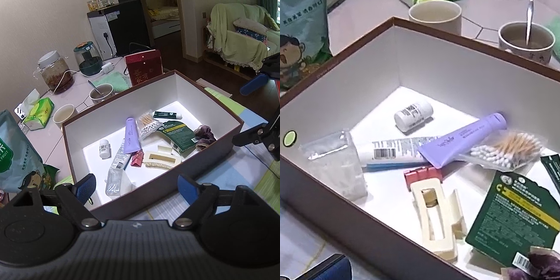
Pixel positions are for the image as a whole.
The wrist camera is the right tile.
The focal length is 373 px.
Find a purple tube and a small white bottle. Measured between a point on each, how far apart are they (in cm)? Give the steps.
Purple tube: pixel (463, 139), depth ~ 43.4 cm
Small white bottle: pixel (414, 115), depth ~ 46.6 cm
Difference in the image plane ~ 7.0 cm
Depth difference = 46.6 - 43.4 = 3.2 cm
Distance = sqrt(difference in the image plane**2 + depth difference**2) = sqrt(7.0**2 + 3.2**2) = 7.7 cm
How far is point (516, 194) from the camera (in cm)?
38.5
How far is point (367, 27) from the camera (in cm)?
65.7
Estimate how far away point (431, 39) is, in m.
0.445
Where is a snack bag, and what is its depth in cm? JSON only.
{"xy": [283, 4], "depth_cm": 41.3}
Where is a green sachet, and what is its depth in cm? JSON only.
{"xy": [514, 215], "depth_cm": 36.9}
